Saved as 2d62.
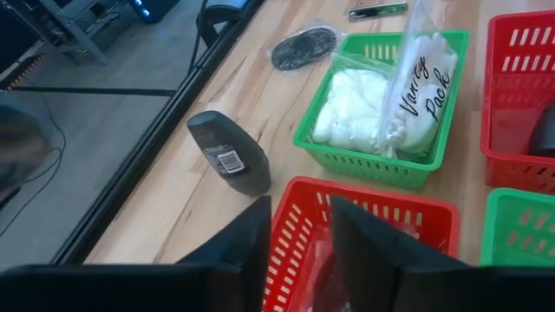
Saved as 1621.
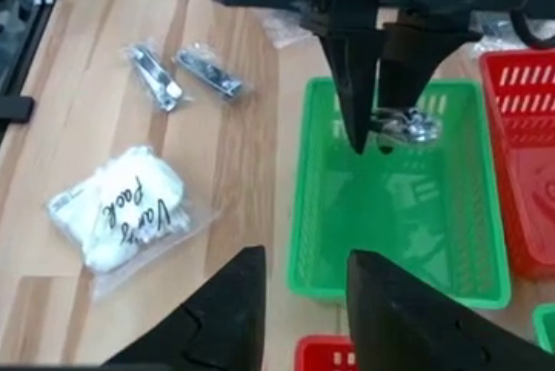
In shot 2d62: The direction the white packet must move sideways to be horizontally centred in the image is left.
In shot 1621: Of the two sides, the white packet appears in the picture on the left.
